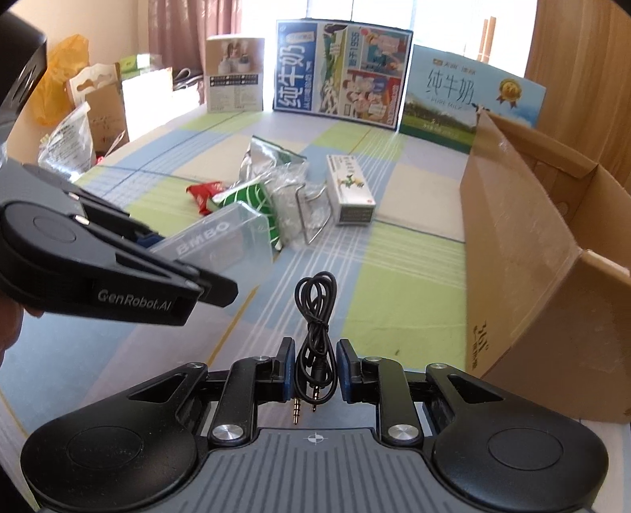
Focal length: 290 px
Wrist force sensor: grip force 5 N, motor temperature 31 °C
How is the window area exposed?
Bright and overexposed
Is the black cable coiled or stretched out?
The black cable is coiled into a bundle.
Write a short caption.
A black gripper holds a bundled cable above a table scattered with boxes and packets.
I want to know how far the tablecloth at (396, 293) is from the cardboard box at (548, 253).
141 millimeters
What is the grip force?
The grip force is 5 N.
